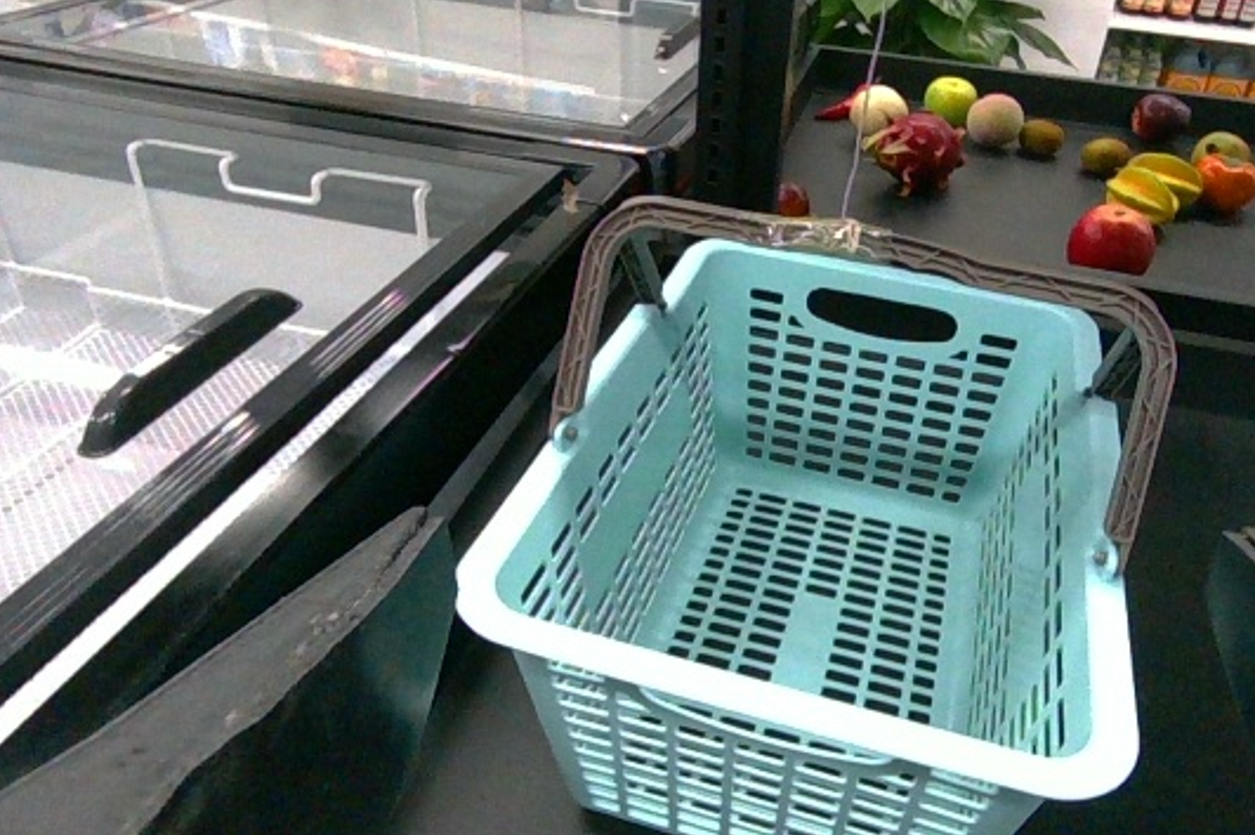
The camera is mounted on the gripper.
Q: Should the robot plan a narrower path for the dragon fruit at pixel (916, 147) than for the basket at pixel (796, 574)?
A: Yes.
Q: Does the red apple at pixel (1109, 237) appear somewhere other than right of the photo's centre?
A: No.
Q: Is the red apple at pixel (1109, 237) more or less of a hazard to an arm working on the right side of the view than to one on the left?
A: More.
